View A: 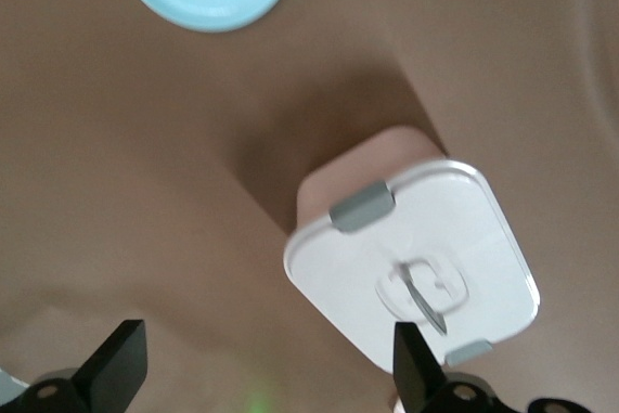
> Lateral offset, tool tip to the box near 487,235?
22.0 cm right.
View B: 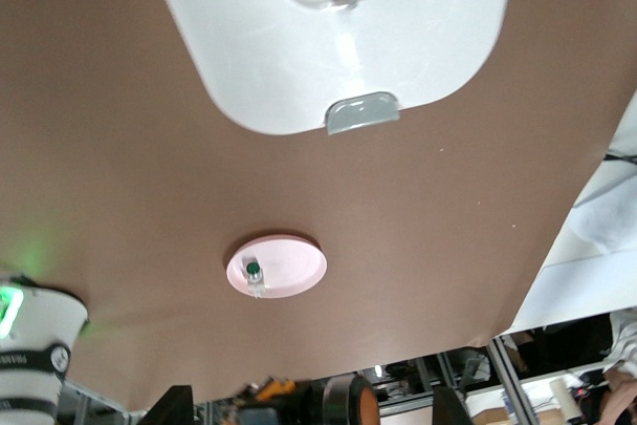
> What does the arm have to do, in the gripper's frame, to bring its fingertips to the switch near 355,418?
2.2 cm right, 6.4 cm down, 11.8 cm forward.
